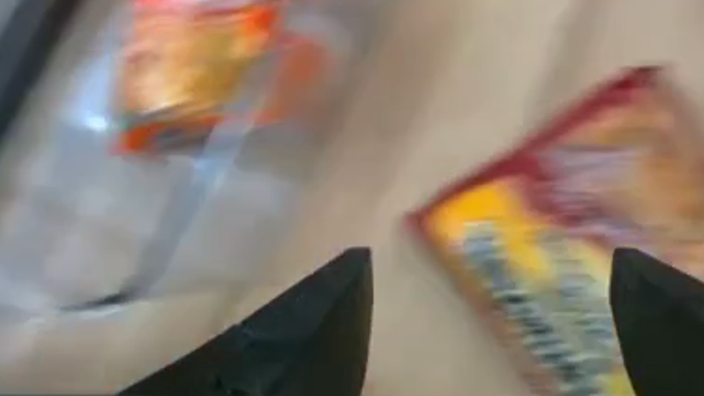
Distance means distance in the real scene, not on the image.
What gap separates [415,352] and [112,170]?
0.16 m

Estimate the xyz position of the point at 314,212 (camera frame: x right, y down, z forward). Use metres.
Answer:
(-0.015, 0.006, 0.270)

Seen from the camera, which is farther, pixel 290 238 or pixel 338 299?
pixel 290 238

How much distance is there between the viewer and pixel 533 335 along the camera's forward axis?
213mm

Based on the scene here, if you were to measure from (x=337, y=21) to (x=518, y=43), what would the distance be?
0.08 metres

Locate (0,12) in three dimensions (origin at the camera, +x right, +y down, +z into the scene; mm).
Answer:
(-166, -89, 310)

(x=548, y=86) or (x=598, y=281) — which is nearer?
(x=598, y=281)

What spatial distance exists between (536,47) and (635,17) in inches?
1.86

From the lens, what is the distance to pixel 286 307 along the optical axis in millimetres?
82

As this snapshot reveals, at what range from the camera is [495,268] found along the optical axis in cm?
21.8

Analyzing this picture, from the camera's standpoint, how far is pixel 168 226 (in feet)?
0.93

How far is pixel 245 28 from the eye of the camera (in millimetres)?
237

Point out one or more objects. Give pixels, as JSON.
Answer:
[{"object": "red packet", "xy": [604, 268]}]

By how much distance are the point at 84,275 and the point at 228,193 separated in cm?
7.3

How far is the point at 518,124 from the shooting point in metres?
0.26

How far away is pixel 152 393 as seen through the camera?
0.203 ft

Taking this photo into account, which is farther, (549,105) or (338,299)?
(549,105)

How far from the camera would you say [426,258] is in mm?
256
